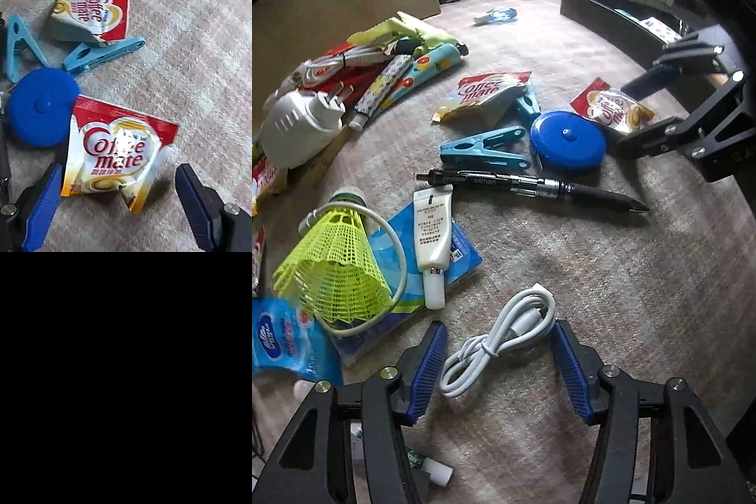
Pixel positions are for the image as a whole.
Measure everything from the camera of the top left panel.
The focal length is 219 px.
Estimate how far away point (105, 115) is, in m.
0.118
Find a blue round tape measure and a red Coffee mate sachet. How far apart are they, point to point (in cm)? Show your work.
Blue round tape measure: pixel (43, 113), depth ≈ 12.3 cm
Red Coffee mate sachet: pixel (115, 153), depth ≈ 11.5 cm
Gap across the image ≈ 4.7 cm
Depth gap = 12.3 − 11.5 = 0.8 cm
Straight-line distance = √(gap across the image² + depth gap²) = √(4.7² + 0.8²) = 4.8 cm
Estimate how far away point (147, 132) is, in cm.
11.7
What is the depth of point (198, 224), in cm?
7.8
